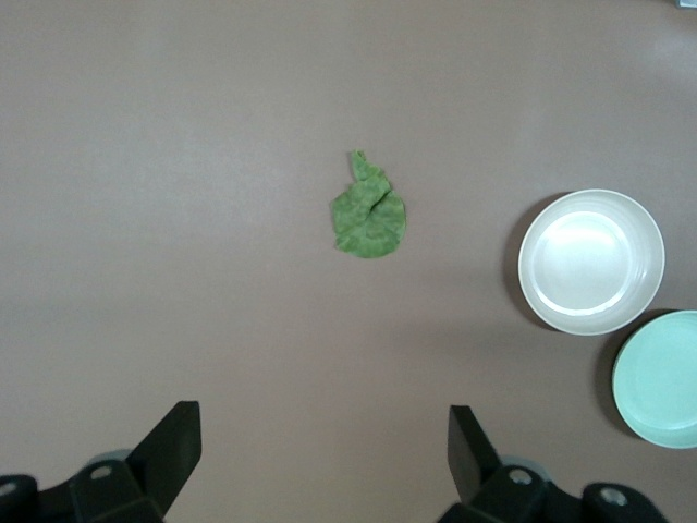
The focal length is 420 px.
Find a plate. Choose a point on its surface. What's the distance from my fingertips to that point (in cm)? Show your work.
Where the fingertips would meet: at (325, 425), depth ≈ 16.4 cm
Plate: at (591, 260), depth ≈ 58.2 cm
Forward = object depth - fingertip depth = 58.2 - 16.4 = 41.8 cm
Right of the fingertips ≈ 34.4 cm
Down from the fingertips ≈ -7.0 cm
Straight-line distance = sqrt(forward^2 + right^2 + down^2) = sqrt(41.8^2 + 34.4^2 + (-7.0)^2) = 54.6 cm
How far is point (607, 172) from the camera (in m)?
0.58
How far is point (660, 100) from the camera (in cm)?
56.8
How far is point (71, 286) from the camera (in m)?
0.59
